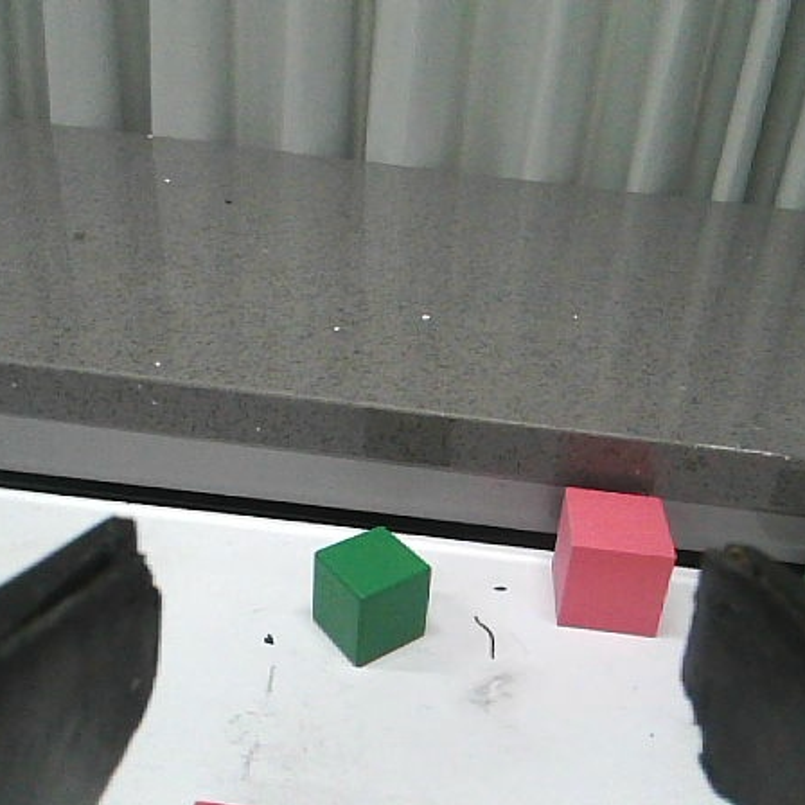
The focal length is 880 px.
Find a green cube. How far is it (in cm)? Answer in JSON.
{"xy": [371, 583], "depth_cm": 47.4}
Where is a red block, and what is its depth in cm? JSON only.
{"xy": [613, 561], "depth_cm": 50.5}
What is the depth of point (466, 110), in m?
1.137
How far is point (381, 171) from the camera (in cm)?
109.4
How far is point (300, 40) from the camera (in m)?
1.073
